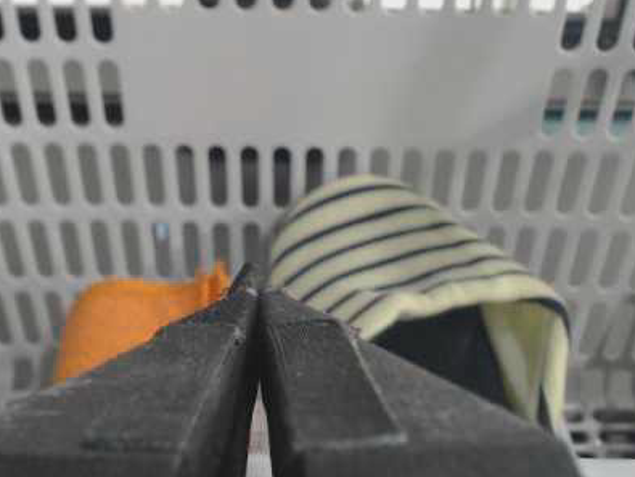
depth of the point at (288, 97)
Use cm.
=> 48.2 cm.
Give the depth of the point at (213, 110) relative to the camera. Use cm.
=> 48.5 cm.
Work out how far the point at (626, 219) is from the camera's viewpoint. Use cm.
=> 53.8 cm.
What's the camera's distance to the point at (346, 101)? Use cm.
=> 48.5 cm.
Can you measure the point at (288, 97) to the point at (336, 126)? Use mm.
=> 28 mm.
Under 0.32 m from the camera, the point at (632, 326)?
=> No.
